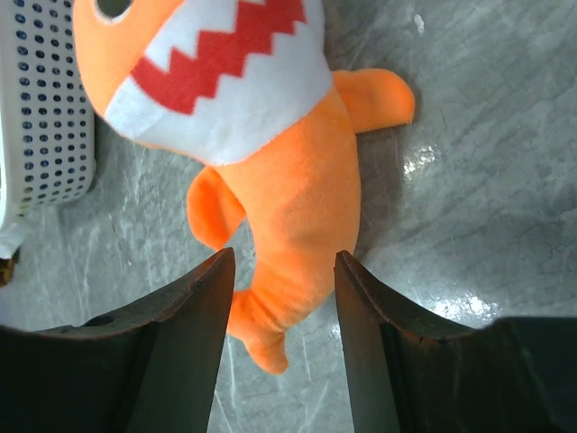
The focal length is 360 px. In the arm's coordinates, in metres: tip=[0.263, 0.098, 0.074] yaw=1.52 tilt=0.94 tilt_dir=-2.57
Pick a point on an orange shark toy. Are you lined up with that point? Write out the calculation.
Orange shark toy: at (223, 83)
Going straight down, the gripper lands at: (305, 251)
Error right in the picture ≈ -0.011 m
Error up in the picture ≈ 0.070 m
Picture right, in the arm's axes = (cos(yaw), sin(yaw)) = (cos(1.52), sin(1.52)) = (0.051, 0.999)
Picture up, in the arm's axes = (-sin(yaw), cos(yaw)) = (-0.999, 0.051)
Move = error right × picture right + error up × picture up = -0.011 × (0.051, 0.999) + 0.070 × (-0.999, 0.051) = (-0.070, -0.007) m
Target = tip + move = (0.263, 0.098) + (-0.070, -0.007) = (0.193, 0.091) m
Length of the move = √((-0.070)² + (-0.007)²) = 0.070 m
Lined up (within 0.02 m)? 0.070 ≥ 0.02, so no
